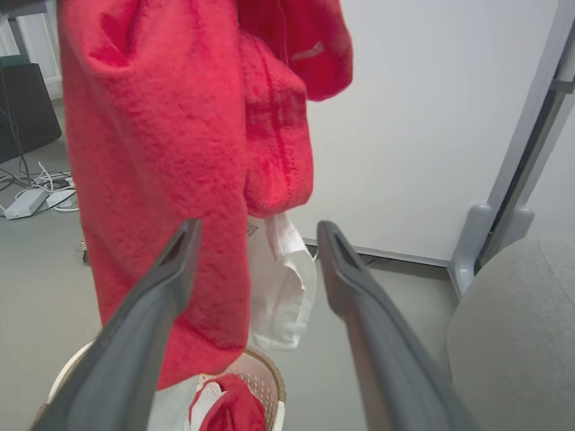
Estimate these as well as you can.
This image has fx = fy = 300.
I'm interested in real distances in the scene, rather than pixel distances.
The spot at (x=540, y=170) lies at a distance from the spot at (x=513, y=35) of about 26.2 cm.
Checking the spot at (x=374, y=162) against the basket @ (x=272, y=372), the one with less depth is the basket @ (x=272, y=372).
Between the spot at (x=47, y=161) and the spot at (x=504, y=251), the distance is 185.2 cm.
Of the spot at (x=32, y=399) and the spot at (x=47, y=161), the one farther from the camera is the spot at (x=47, y=161).
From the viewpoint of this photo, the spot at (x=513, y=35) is 48.5 cm away.
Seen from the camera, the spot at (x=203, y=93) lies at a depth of 10.8 cm.
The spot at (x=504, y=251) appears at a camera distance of 43.0 cm.
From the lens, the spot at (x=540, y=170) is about 59.0 cm away.
